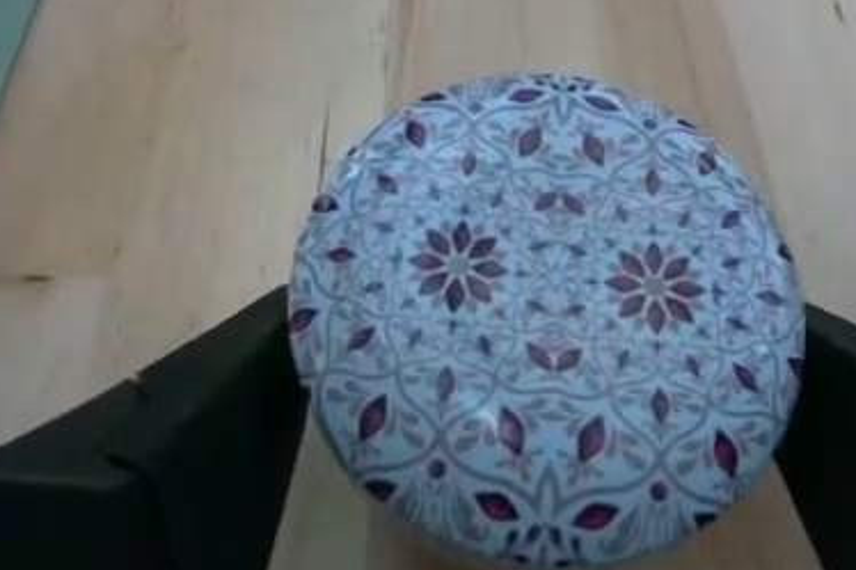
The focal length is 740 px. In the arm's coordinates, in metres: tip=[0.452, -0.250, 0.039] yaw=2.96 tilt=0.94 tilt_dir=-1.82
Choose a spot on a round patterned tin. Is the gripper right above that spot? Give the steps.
Round patterned tin: pixel (543, 314)
Where the gripper would land: (532, 319)
Gap right in the picture ≈ -0.004 m
Gap up in the picture ≈ -0.012 m
Picture right, in the arm's axes = (cos(yaw), sin(yaw)) = (cos(2.96), sin(2.96)) = (-0.984, 0.181)
Picture up, in the arm's axes = (-sin(yaw), cos(yaw)) = (-0.181, -0.984)
Move = gap right × picture right + gap up × picture up = -0.004 × (-0.984, 0.181) + (-0.012) × (-0.181, -0.984) = (0.006, 0.011) m
Target = tip + move = (0.452, -0.250) + (0.006, 0.011) = (0.458, -0.239) m
Length of the move = √(0.006² + 0.011²) = 0.013 m
Lined up (within 0.02 m)? 0.013 < 0.02, so yes
